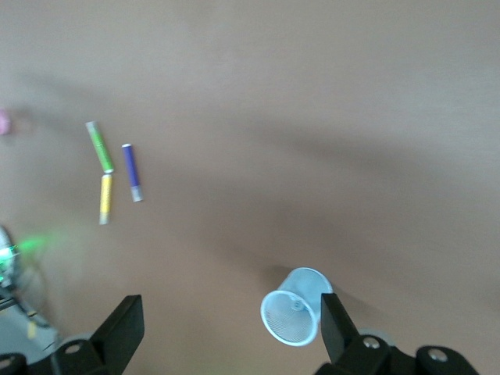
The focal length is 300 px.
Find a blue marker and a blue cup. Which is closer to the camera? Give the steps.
Blue marker: pixel (136, 191), depth: about 70.2 cm
Blue cup: pixel (291, 308), depth: about 53.7 cm
Compare the depths: 53.7 < 70.2
Closer to the camera: blue cup
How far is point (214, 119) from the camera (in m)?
0.579
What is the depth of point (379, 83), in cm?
43.6
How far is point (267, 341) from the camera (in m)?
0.606
